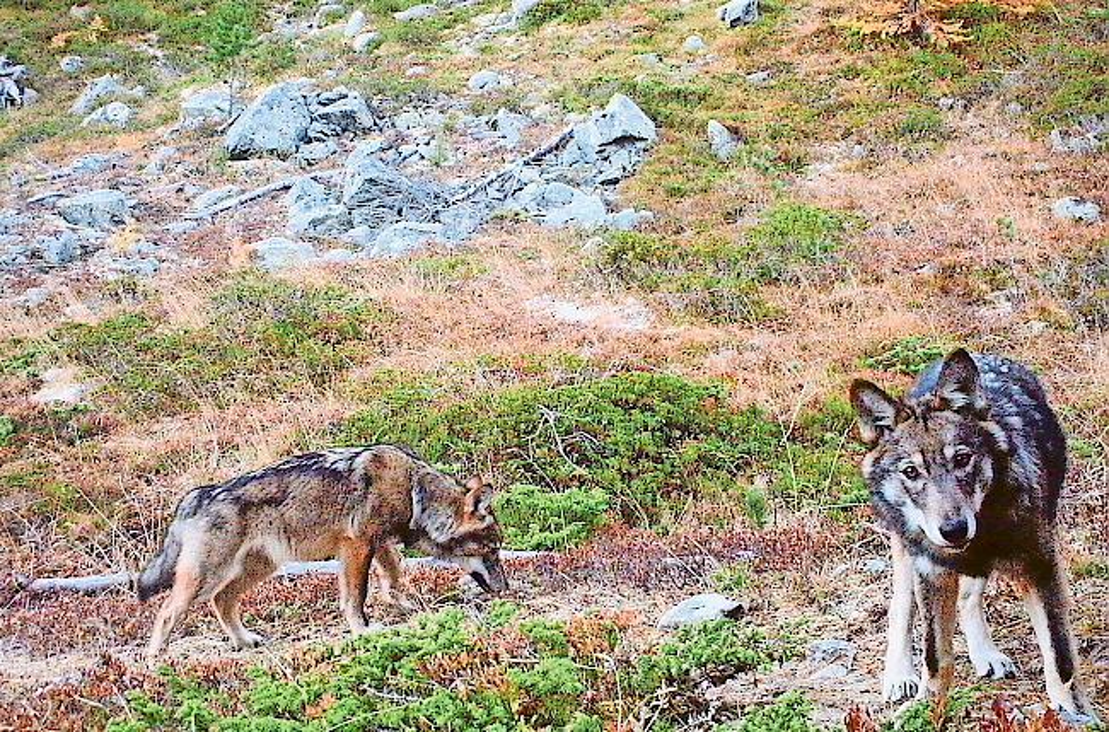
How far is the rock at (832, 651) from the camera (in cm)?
541.8
